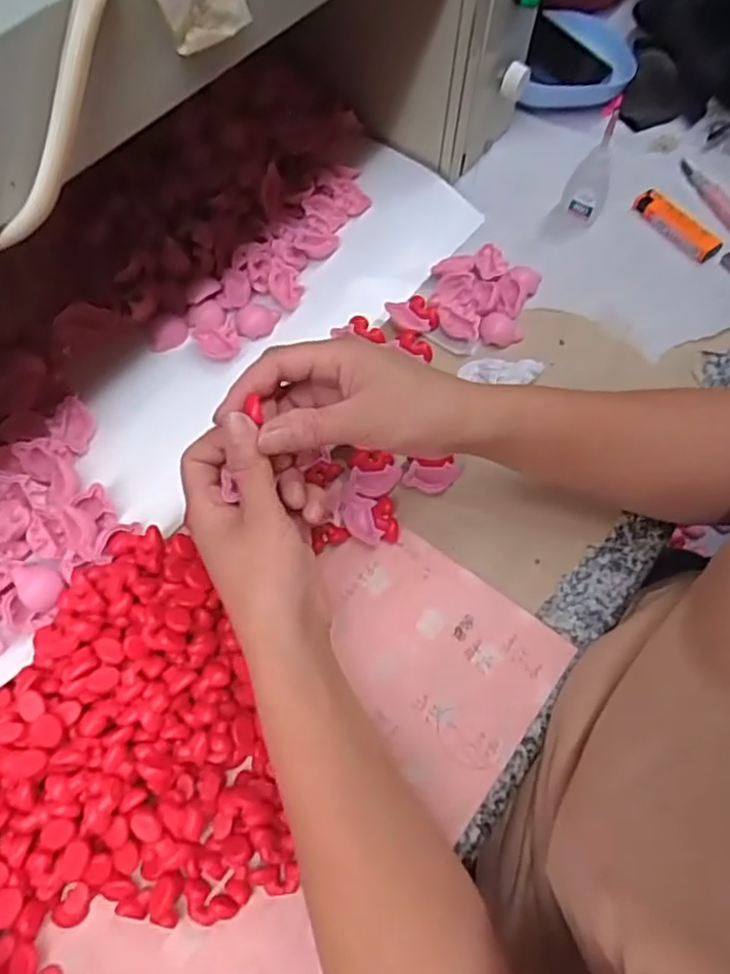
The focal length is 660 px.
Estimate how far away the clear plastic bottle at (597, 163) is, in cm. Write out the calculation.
Endpoints: (622, 96), (565, 210)
Real span ≈ 10.2 cm
Span in the image = sqrt((622 - 565)^2 + (210 - 96)^2) = 127 px
Depth = focal length * real span / span in the image = 660 * 10.2 / 127 = 53.0 cm
